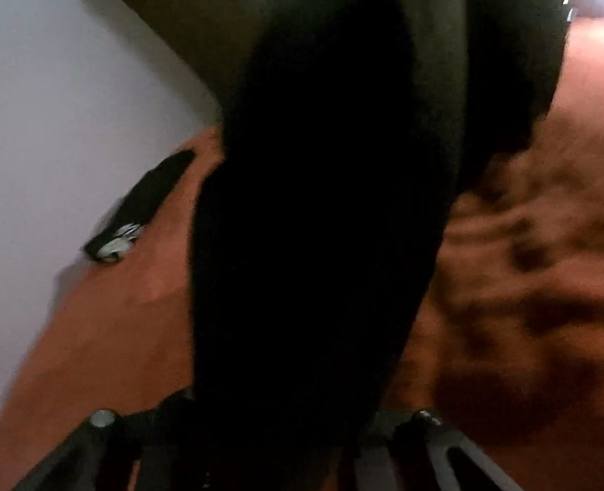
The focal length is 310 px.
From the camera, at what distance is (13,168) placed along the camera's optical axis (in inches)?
26.11

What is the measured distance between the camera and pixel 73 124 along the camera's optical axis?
0.821 m

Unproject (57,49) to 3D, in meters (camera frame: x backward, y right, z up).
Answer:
(-0.729, -0.905, 0.782)

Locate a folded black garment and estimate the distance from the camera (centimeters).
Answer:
(143, 207), 60.1 centimeters

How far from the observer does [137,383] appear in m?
0.270

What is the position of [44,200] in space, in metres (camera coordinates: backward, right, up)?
(-0.755, -0.842, 0.157)

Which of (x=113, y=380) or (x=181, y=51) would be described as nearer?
(x=113, y=380)

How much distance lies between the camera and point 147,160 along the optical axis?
3.400 feet

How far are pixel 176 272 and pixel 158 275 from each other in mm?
48

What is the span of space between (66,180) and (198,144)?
53.0cm

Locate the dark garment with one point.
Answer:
[317, 212]

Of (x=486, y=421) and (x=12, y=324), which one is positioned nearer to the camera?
(x=486, y=421)

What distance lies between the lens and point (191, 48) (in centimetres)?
111.6

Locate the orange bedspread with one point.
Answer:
[543, 264]

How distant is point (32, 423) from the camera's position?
0.328m

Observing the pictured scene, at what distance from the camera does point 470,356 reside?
0.140 meters

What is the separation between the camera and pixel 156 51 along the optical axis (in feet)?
3.438

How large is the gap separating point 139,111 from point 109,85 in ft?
0.573

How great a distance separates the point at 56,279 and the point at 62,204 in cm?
25.5

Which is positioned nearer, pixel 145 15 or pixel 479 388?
pixel 479 388
